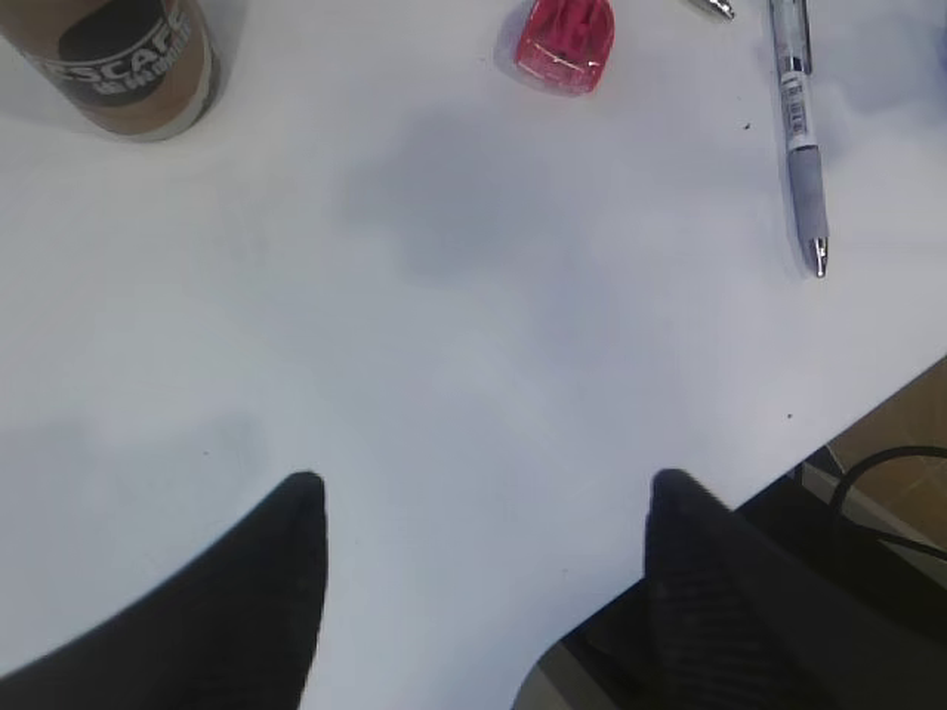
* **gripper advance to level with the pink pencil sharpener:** 8.7 in
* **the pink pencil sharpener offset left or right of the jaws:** right: 1.2 in
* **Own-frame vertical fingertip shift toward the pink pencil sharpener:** up
